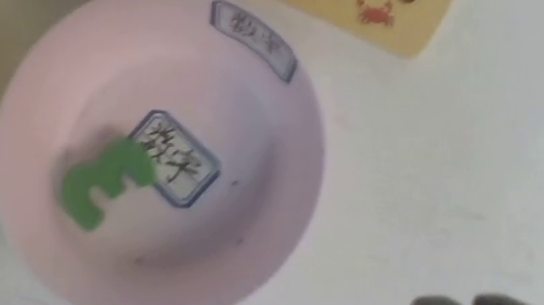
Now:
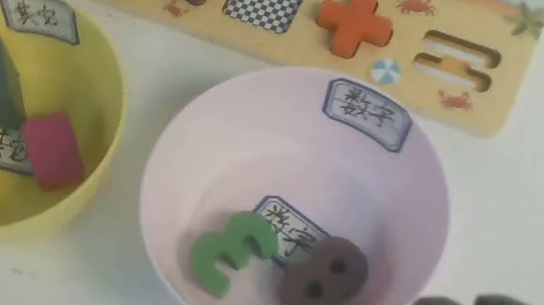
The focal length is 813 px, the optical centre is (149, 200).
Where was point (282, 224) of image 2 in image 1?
[166, 145]
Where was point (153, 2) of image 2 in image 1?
out of view
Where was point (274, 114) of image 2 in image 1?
[154, 28]
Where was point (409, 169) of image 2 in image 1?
[296, 109]
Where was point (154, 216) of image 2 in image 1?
[14, 159]
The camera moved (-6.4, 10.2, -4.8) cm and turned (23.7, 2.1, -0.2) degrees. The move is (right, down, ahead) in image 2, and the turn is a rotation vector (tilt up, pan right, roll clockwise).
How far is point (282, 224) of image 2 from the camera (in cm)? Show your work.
Match in image 1: (166, 145)
Lens distortion: small
Without the rotation = (166, 145) rotated by (-23.7, -2.1, 0.2) degrees = (135, 493)
Disparity in y = 493 − 224 = 269 px
Pixels from centre = 493 − 200 = 293 px
Depth = (focal length × move down − pixels from centre × move ahead) / disparity = (813 × 10.2 − 293 × (-4.8)) / 269 = (8292.6 − (-1406.4)) / 269 = 9699 / 269 = 36.1 cm
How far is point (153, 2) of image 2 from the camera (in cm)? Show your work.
Match in image 1: out of view, so can't triangulate
Estimated depth ≈ 40.5 cm
